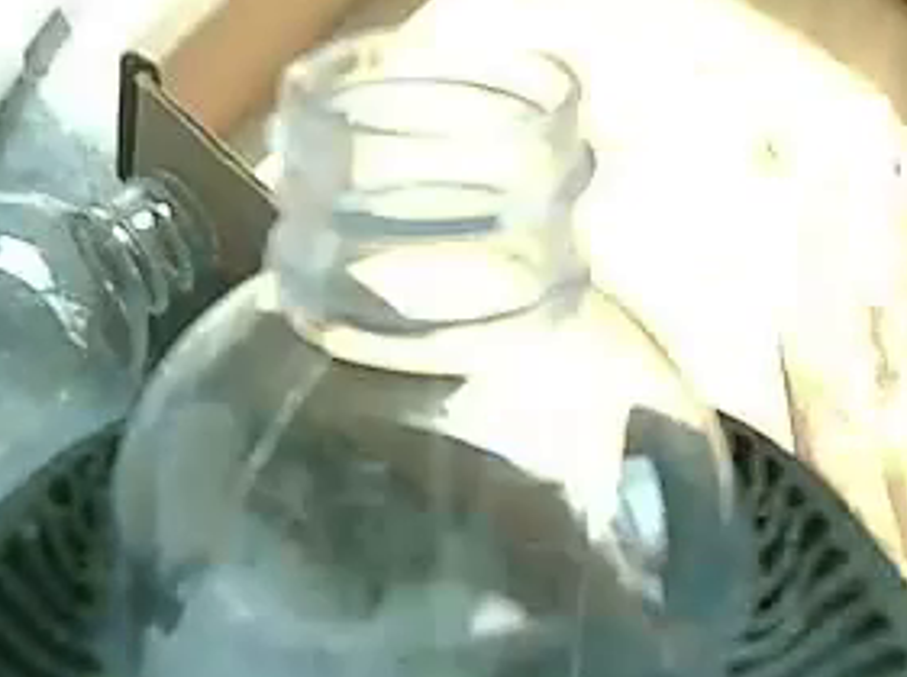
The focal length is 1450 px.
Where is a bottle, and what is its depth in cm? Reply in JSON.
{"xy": [430, 562], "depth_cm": 9.6}
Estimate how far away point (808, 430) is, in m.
0.256
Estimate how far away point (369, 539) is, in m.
0.097
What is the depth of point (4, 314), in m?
0.236
